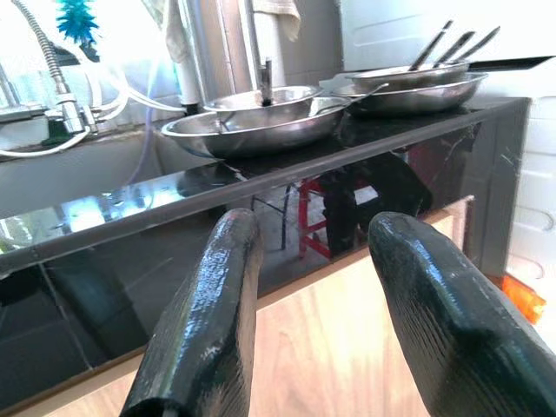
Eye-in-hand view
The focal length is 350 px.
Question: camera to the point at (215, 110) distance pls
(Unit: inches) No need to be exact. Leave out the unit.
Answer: 14

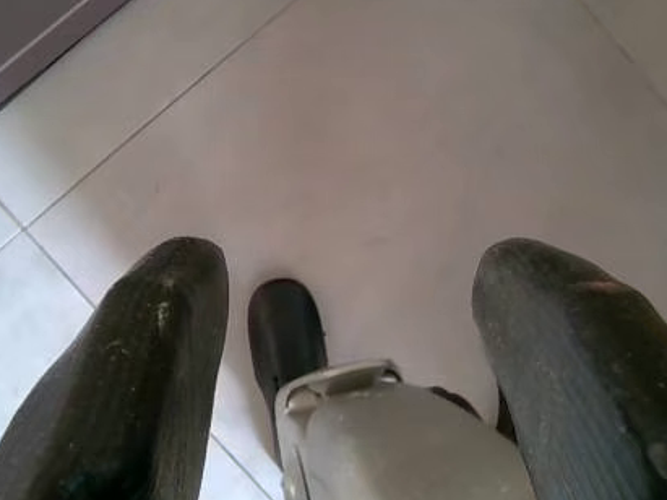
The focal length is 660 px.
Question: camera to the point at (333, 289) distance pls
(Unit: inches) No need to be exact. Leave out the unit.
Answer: 25

